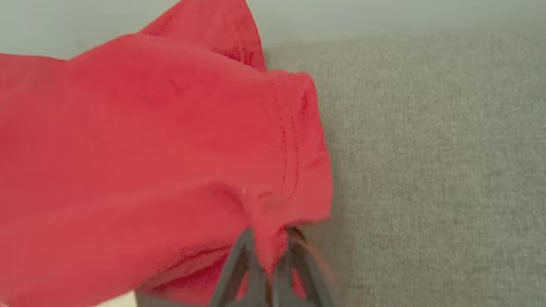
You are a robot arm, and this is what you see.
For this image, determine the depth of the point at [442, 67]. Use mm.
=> About 262mm.
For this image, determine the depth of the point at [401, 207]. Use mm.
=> About 195mm.
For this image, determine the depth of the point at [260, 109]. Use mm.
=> About 193mm.
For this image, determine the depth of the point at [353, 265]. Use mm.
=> About 179mm.
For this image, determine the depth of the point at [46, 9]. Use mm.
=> About 479mm.
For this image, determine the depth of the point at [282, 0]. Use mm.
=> About 439mm.
